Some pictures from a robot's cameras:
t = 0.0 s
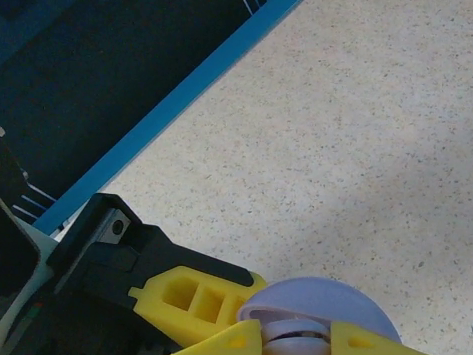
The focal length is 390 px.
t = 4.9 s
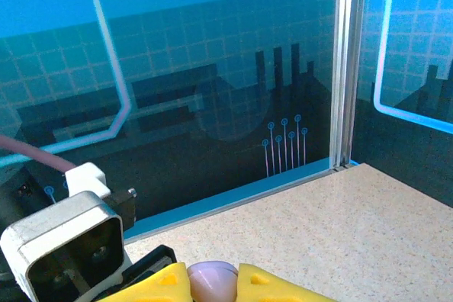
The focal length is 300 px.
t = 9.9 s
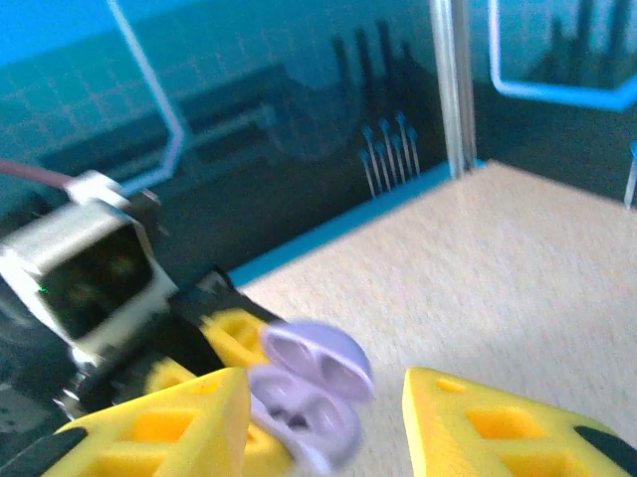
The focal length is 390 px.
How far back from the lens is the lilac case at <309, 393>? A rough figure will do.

14 cm

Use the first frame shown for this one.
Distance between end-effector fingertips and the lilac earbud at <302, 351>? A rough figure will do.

1 cm

